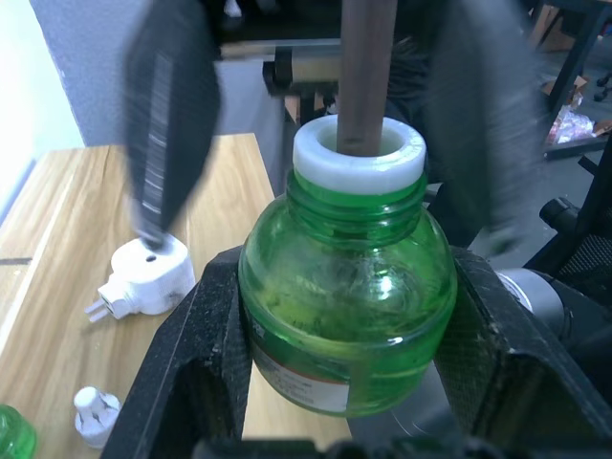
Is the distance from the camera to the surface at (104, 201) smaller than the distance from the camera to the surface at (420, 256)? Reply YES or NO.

NO

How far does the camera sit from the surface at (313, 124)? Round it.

roughly 7 centimeters

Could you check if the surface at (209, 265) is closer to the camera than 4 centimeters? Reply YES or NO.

NO

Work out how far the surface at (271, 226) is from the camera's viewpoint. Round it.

roughly 7 centimeters

